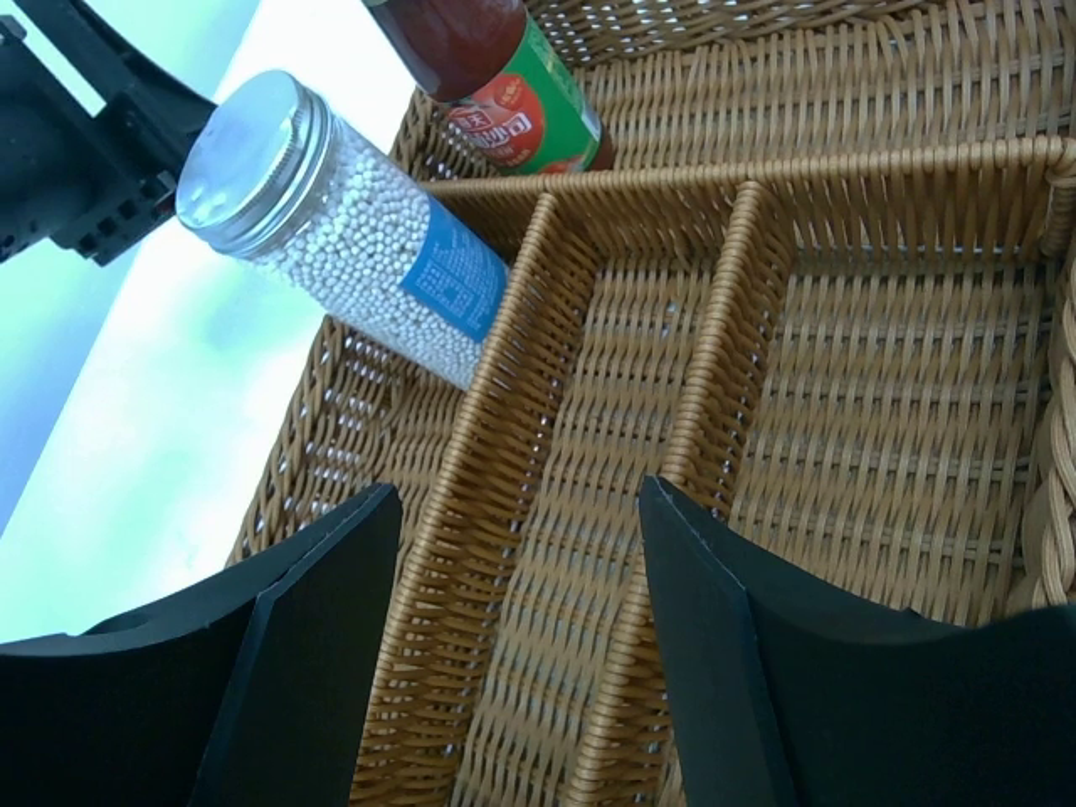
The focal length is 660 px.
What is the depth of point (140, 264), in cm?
60.1
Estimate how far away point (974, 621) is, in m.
0.190
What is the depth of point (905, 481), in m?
0.211
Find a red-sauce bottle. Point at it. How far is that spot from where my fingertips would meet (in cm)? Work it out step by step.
Where the fingertips would meet: pixel (518, 495), depth ≈ 14.9 cm
Red-sauce bottle: pixel (476, 54), depth ≈ 25.0 cm
Forward = object depth - fingertip depth = 25.0 - 14.9 = 10.1 cm
Right of the fingertips ≈ -2.0 cm
Down from the fingertips ≈ -15.4 cm
Straight-line distance = √(forward² + right² + down²) = √(10.1² + (-2.0)² + (-15.4)²) = 18.5 cm
